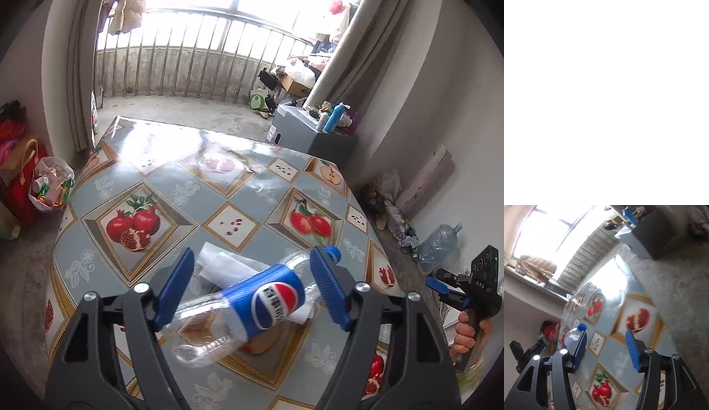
Prompt: Say how far the fruit-patterned table located at (189, 195) is from the grey cabinet located at (312, 135). Give it in inches. A rough figure will do. Answer in JSON.
Response: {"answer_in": 34}

Prompt: I'm trying to tell which is farther from the camera, the white wrapper located at (221, 268) or the surface at (399, 215). Answer in JSON.
Response: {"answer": "surface at (399, 215)"}

Prompt: How far is the grey cabinet located at (312, 135) from me, looking through this camera, in inches? A rough figure will do. Answer in JSON.
Response: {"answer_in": 39}

Prompt: How far away from the viewer does the fruit-patterned table located at (189, 195) sit, in inches? A rough figure will do. Answer in JSON.
Response: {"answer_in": 12}

Prompt: depth from camera for the surface at (187, 267)
Give it in inches. A rough figure will do. Answer in JSON.
Response: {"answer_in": 4}

Prompt: Check if the surface at (202, 244) is closer to camera than the surface at (148, 114). Answer in JSON.
Response: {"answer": true}

